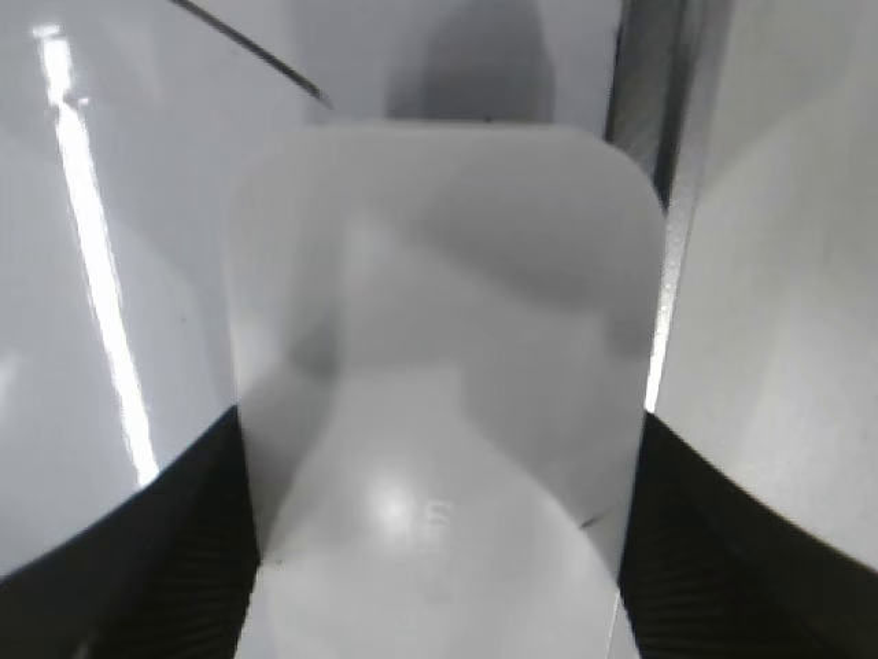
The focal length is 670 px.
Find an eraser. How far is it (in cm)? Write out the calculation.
Position in the image: (439, 301)
Opposite edges: (240, 389), (644, 389)
Apparent size = 644 - 240 = 404 px
Actual size ≈ 6.1 cm
Depth = focal length × actual size / apparent size = 670 × 6.1 / 404 = 10.1 cm
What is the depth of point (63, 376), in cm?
16.7
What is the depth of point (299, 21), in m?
0.124
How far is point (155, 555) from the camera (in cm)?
7.5
